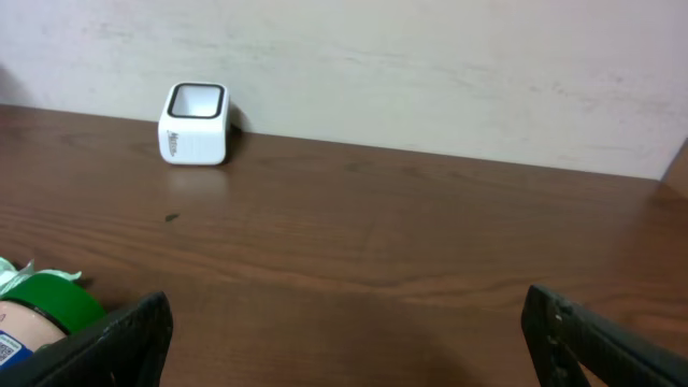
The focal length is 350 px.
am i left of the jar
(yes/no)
No

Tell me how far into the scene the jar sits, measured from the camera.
20.6 centimetres

